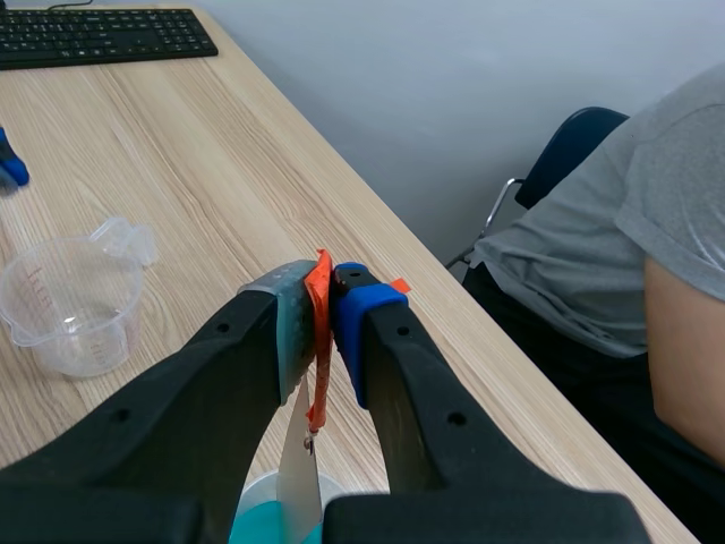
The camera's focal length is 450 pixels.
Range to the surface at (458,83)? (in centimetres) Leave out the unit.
83.4

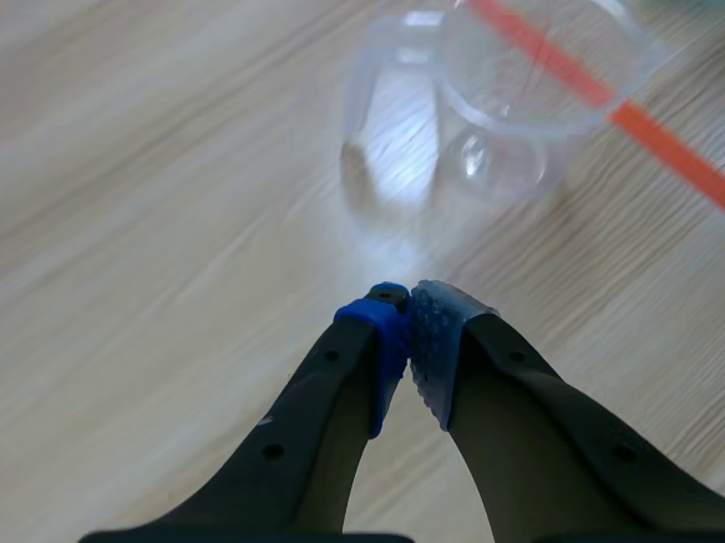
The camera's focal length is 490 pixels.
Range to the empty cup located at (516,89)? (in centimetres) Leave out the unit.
31.6

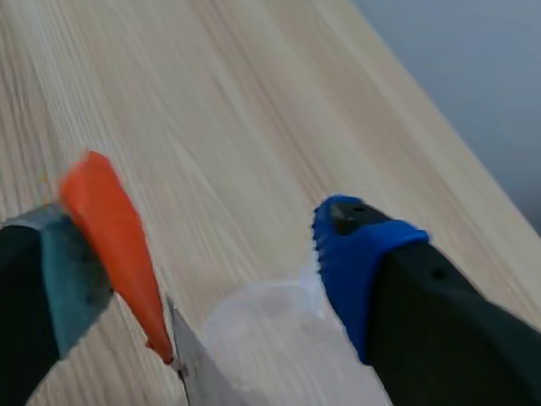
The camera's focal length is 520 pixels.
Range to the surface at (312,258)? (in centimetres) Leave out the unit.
34.7

